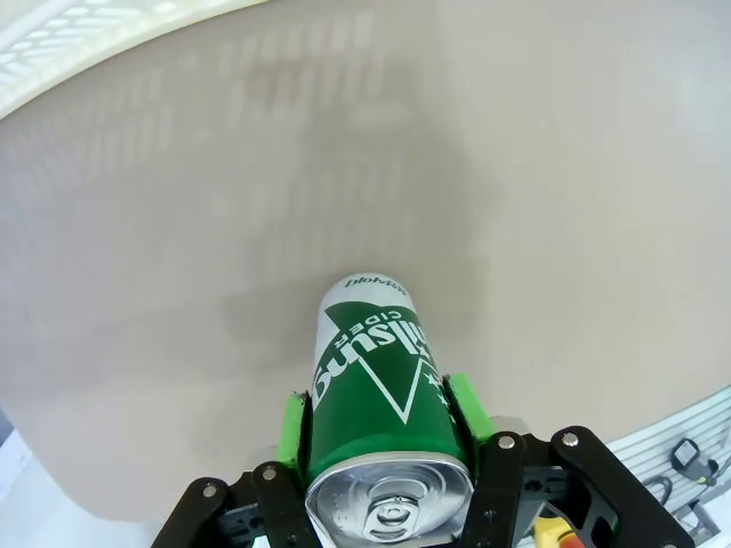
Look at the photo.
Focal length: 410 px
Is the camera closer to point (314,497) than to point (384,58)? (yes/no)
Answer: yes
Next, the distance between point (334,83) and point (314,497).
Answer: roughly 0.16m
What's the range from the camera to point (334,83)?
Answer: roughly 0.17m
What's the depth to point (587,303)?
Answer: roughly 0.23m
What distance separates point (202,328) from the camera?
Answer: roughly 0.21m
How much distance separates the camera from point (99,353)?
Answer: roughly 0.21m
